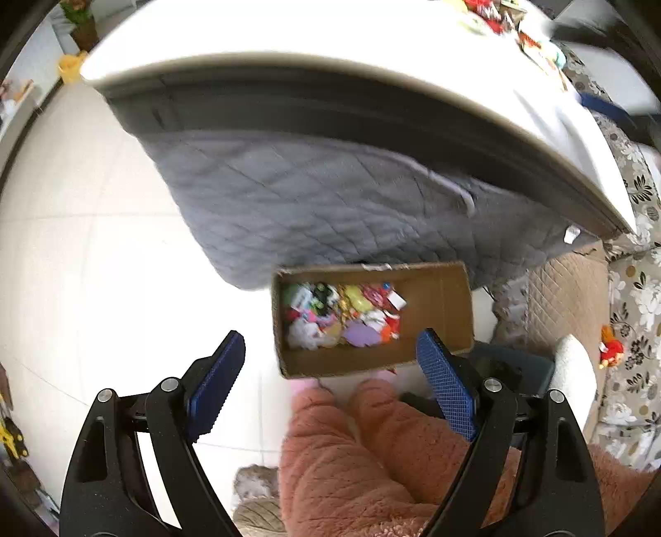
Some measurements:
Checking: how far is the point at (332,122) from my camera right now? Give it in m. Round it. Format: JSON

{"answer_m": 0.15}

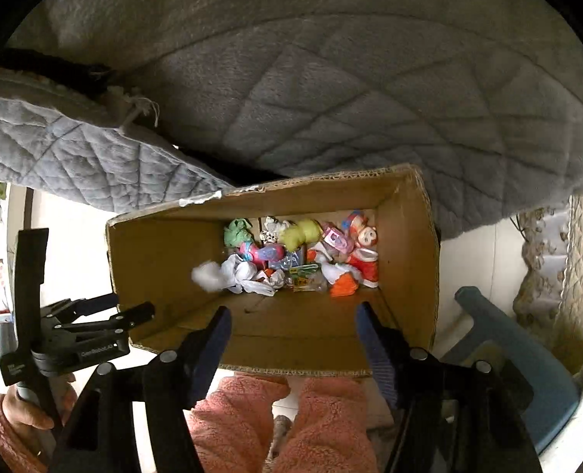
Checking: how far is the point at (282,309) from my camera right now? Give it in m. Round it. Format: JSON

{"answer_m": 0.42}

